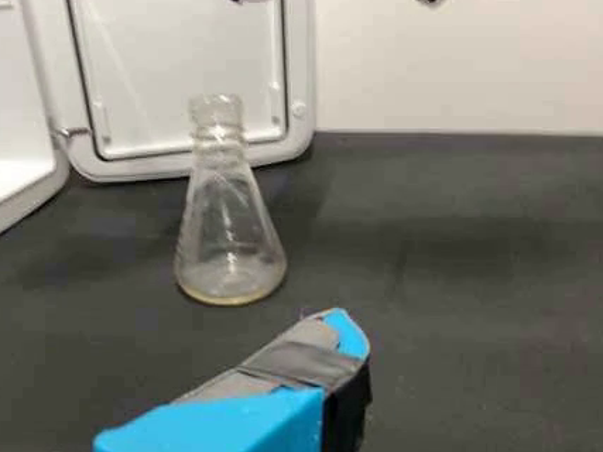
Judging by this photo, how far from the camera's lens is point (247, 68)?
0.673 m

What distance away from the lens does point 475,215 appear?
0.557 meters

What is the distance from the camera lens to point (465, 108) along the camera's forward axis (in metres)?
0.781

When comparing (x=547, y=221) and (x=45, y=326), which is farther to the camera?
(x=547, y=221)

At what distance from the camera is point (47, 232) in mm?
557

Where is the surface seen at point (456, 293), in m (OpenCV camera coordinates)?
(0.104, 0.046, 0.436)

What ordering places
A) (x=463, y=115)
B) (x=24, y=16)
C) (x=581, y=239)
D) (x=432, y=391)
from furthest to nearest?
(x=463, y=115)
(x=24, y=16)
(x=581, y=239)
(x=432, y=391)

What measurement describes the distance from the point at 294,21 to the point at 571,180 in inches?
12.18

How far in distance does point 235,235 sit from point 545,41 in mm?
492

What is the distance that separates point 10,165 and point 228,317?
357 mm

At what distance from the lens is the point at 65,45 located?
24.46 inches

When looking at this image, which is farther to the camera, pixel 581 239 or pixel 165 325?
pixel 581 239

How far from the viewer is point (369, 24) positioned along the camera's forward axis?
2.498 ft

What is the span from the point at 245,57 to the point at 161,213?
0.195 metres

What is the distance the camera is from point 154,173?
675 millimetres

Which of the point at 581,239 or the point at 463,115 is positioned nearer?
the point at 581,239

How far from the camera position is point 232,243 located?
16.32 inches

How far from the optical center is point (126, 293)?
448mm

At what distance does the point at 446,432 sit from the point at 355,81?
1.817ft

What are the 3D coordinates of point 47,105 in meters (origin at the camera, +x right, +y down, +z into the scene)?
(-0.259, -0.123, 0.635)

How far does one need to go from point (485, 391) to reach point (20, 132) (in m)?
0.516

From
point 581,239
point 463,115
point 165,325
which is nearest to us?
point 165,325

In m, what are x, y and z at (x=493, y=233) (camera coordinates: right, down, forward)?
(0.152, 0.007, 0.523)
